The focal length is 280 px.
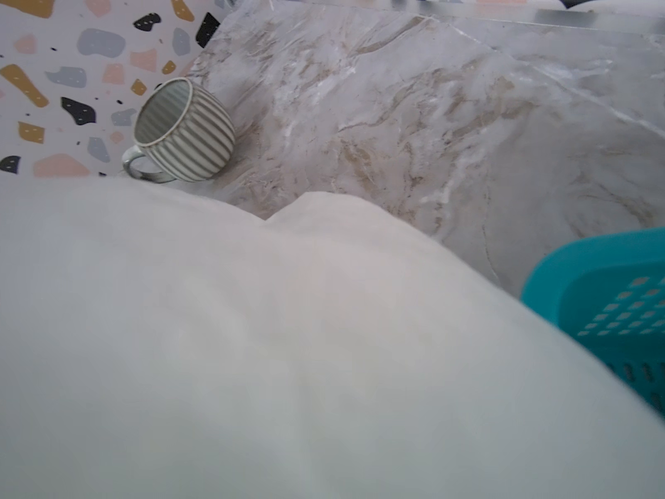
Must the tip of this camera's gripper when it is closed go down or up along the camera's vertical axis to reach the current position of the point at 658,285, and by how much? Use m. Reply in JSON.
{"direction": "up", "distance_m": 0.035}

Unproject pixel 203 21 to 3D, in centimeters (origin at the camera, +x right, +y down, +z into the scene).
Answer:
(-23.3, -39.0, 51.7)

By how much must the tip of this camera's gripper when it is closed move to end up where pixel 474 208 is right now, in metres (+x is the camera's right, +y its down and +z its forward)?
(0.119, -0.083, 0.138)

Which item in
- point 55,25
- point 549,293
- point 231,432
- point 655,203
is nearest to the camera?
point 231,432

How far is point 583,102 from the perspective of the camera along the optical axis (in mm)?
225

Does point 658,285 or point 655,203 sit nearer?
point 658,285

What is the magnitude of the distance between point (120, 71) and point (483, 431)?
0.631m

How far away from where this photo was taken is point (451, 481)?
0.257ft

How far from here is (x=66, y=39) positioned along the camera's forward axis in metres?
0.406

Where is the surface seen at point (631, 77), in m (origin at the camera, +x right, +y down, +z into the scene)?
(0.248, -0.134, 0.217)

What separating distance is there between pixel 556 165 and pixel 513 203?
0.045 m

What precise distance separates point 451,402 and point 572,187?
0.648 ft

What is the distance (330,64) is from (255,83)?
0.372 ft

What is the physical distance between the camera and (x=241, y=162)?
14.06 inches

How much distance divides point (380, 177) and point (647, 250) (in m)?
0.200

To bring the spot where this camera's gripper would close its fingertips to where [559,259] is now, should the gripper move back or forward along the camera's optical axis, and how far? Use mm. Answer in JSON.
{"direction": "forward", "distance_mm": 21}

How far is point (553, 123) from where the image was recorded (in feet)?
0.752

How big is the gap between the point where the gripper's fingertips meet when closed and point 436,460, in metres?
0.047

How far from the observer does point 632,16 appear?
243mm

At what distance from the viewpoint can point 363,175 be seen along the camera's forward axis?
0.933 ft

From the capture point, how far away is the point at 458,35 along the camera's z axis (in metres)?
0.293

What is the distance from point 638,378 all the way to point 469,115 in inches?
8.89

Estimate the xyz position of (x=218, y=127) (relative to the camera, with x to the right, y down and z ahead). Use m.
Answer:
(-0.128, -0.130, 0.324)

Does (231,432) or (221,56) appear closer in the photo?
(231,432)

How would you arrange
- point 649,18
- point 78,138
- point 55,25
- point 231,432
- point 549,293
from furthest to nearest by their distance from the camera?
point 78,138
point 55,25
point 649,18
point 549,293
point 231,432

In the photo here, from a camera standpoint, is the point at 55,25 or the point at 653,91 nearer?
the point at 653,91

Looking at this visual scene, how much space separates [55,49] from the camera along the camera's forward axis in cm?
40.3
